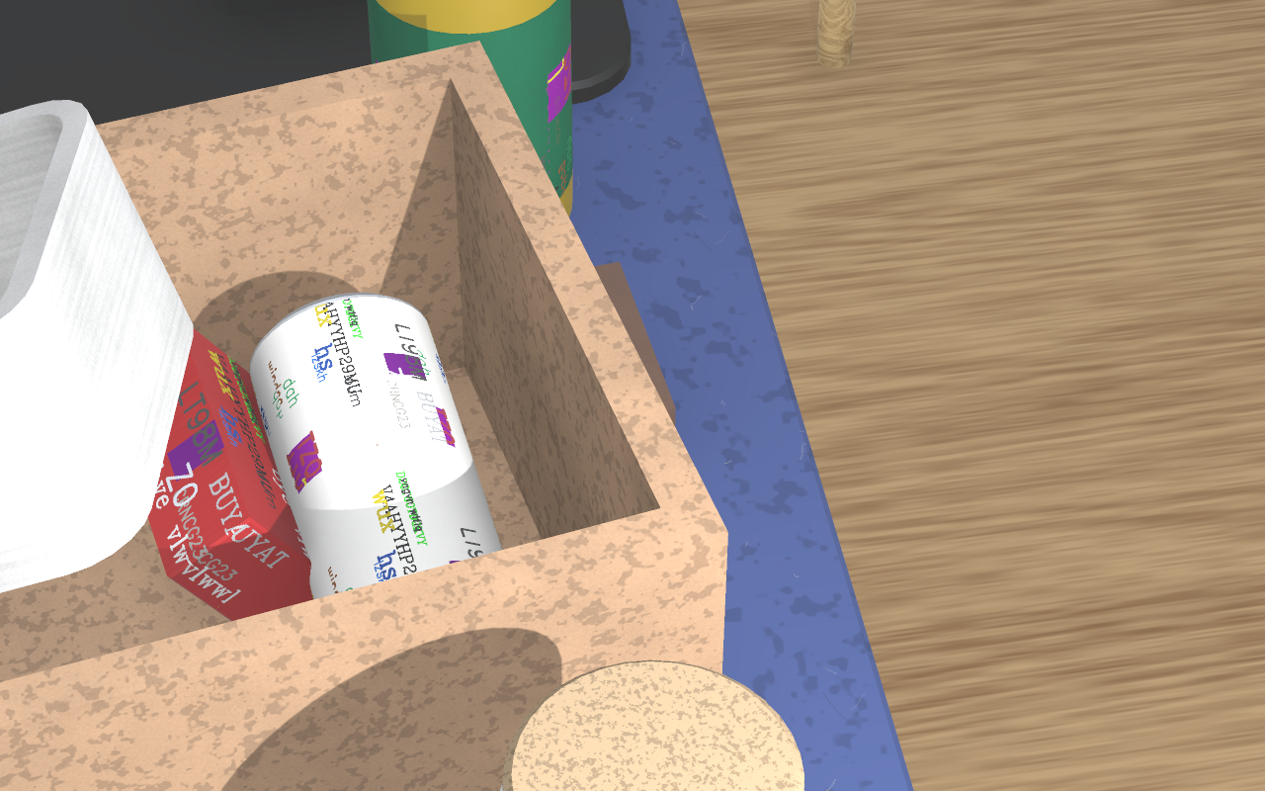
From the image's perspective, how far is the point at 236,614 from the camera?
81.3 cm

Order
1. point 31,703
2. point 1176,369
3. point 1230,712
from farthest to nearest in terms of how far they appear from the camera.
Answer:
1. point 1176,369
2. point 1230,712
3. point 31,703

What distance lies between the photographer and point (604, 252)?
977 mm

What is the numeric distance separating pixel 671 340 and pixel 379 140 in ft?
0.444

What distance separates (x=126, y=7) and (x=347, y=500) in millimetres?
310

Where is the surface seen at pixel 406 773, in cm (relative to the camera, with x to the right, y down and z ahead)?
(-5.7, 9.5, 75.5)

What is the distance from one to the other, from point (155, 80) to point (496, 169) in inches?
9.32

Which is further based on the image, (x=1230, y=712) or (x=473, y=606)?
(x=1230, y=712)

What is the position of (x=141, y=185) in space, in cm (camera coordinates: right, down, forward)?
(-13.7, -5.9, 84.0)

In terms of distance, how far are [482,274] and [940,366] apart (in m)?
1.269

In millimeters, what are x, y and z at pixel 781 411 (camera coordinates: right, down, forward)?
(46, 5, 927)

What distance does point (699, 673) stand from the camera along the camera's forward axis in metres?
0.663

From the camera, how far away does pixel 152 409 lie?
74.1cm

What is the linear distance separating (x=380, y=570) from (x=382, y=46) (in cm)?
20.3

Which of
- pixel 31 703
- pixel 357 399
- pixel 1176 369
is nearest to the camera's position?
pixel 31 703

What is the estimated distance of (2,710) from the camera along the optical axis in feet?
2.274

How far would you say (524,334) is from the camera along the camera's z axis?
0.840 meters

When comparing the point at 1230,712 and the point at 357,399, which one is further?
the point at 1230,712

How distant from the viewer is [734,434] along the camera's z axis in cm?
92.0

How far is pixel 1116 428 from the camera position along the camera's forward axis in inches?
81.70

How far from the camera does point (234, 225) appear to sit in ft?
2.830

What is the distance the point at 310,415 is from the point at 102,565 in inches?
3.88

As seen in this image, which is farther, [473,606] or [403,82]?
[403,82]
